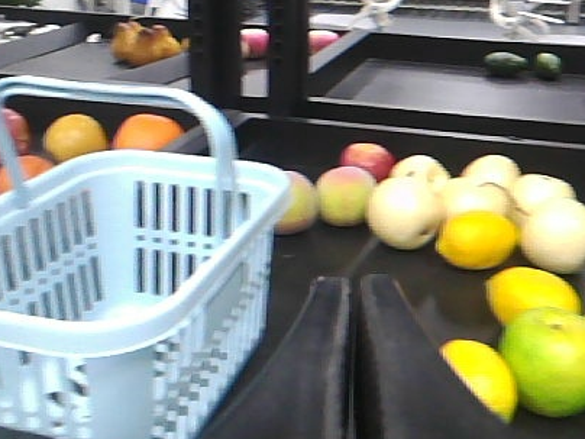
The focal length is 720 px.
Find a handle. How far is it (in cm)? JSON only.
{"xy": [139, 94], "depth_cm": 47.6}
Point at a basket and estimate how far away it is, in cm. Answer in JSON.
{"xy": [87, 307], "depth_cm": 64.2}
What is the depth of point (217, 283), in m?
0.46
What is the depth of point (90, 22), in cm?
203.0
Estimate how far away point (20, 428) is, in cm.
42.2
